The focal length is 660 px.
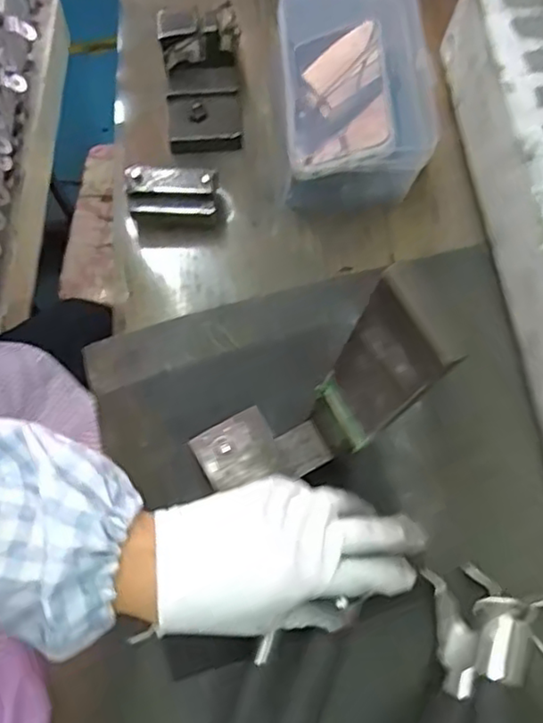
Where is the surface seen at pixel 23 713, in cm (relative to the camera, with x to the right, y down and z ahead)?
(-15.2, 21.5, 40.6)

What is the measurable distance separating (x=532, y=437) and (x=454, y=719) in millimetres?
199

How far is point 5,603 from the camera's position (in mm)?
341

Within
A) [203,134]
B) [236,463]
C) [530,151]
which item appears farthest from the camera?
[203,134]

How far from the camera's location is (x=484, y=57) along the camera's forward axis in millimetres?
535

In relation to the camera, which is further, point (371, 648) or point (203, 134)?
point (203, 134)

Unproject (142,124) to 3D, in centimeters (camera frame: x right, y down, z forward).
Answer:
(-11.4, -20.9, 56.6)

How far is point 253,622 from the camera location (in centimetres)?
37.1

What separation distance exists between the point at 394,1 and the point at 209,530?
0.47m

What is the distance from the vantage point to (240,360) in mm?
504

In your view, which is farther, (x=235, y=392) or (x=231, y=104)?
(x=231, y=104)

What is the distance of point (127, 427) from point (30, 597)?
0.527 feet

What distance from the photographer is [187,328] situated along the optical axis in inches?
20.35

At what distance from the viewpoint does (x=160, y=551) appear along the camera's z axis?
1.192 ft

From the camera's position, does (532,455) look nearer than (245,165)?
Yes

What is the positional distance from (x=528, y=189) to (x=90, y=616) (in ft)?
1.31

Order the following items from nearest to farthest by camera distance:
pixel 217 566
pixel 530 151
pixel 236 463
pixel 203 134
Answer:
1. pixel 217 566
2. pixel 236 463
3. pixel 530 151
4. pixel 203 134

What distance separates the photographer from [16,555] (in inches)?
13.14

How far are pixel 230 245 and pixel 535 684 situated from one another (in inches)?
15.01

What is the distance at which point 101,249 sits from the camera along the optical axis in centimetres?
98.2

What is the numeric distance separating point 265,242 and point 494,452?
246mm

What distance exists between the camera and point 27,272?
86.5 cm

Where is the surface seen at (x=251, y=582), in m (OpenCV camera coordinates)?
(-0.011, 0.119, 0.359)
